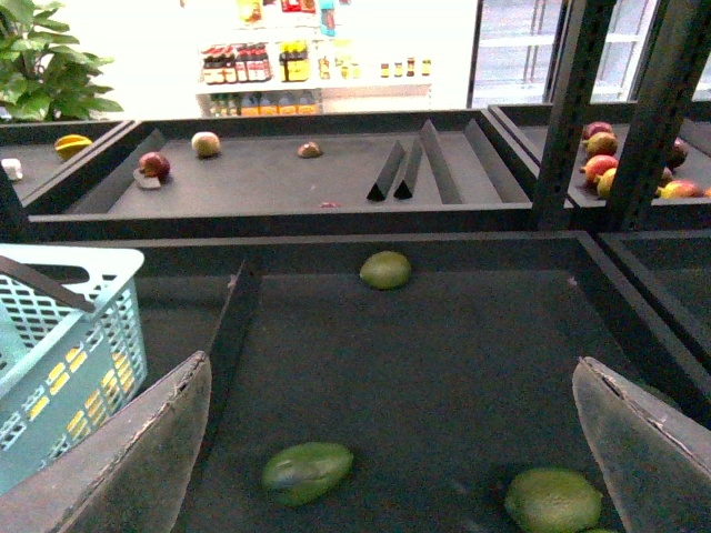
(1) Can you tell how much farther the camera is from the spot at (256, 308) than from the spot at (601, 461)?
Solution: My estimate is 676 mm.
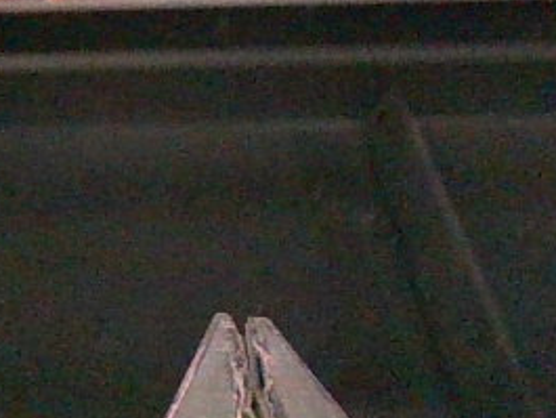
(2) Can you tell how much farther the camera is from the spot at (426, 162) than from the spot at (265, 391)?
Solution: My estimate is 648 mm.
